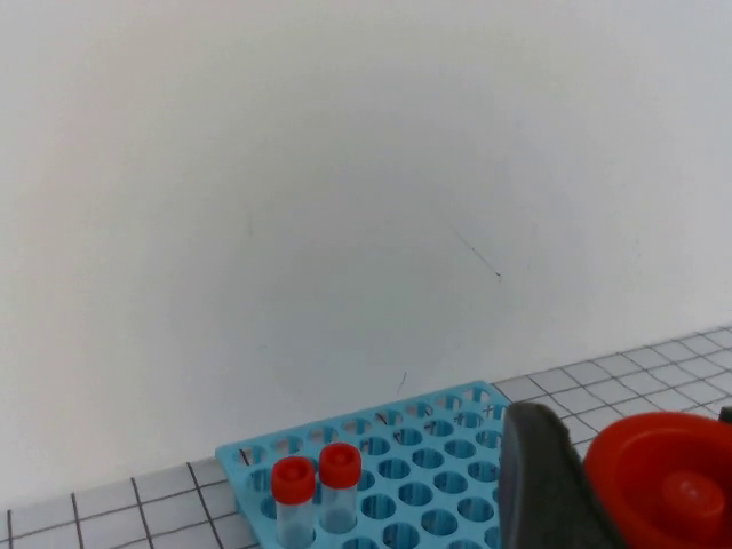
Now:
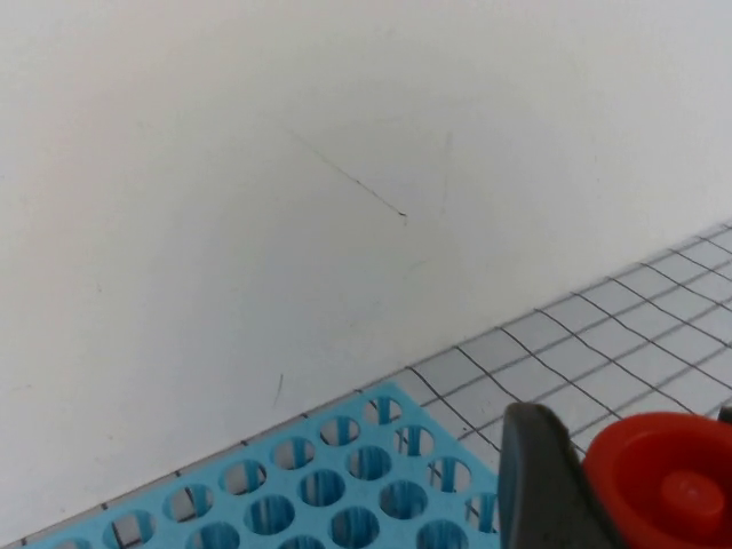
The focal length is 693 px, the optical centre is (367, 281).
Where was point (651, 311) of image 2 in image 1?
[675, 370]
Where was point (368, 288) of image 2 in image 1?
[470, 318]
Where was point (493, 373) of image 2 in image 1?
[552, 394]
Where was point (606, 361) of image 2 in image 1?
[637, 396]
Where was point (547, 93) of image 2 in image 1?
[603, 200]
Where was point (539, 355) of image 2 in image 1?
[587, 387]
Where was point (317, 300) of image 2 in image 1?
[436, 320]
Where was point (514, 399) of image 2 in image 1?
[566, 412]
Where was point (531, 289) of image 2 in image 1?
[583, 341]
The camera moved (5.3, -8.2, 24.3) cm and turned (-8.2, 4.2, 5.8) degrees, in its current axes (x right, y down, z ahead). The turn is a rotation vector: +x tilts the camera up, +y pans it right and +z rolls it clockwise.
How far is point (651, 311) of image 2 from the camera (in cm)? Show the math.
In image 1: (675, 370)
Lens distortion: small
Corrected for the turn = (675, 370) rotated by (8.2, -4.2, -5.8) degrees = (617, 241)
Parallax in y = 241 - 311 = -70 px
Pixels from centre = 241 - 281 = -40 px
Depth = (focal length · move down - pixels from centre · move ahead) / parallax = (693 · (-8.2) - (-40) · 24.3) / (-70) = (-5682.6 - (-972)) / (-70) = -4710.6 / (-70) = 67.3 cm
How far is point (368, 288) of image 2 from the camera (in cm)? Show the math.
In image 1: (470, 318)
Lens distortion: small
Corrected for the turn = (470, 318) rotated by (8.2, -4.2, -5.8) degrees = (417, 211)
Parallax in y = 211 - 288 = -77 px
Pixels from centre = 211 - 281 = -70 px
Depth = (focal length · move down - pixels from centre · move ahead) / parallax = (693 · (-8.2) - (-70) · 24.3) / (-77) = (-5682.6 - (-1701)) / (-77) = -3981.6 / (-77) = 51.7 cm
